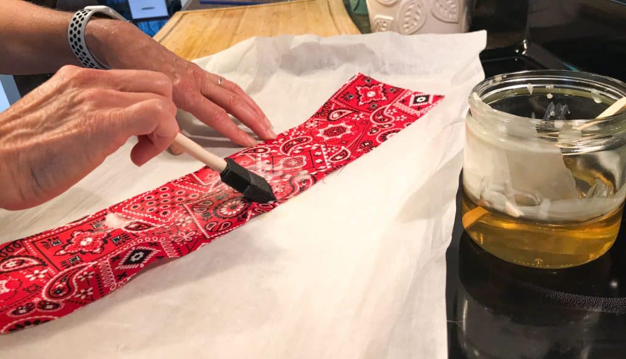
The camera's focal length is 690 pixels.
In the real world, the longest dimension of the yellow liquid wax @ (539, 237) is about 9.3 cm.
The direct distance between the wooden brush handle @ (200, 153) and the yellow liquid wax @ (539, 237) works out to 26.7 cm.
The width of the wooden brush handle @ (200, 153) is 1.1 cm.
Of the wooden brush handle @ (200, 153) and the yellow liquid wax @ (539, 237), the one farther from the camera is the wooden brush handle.
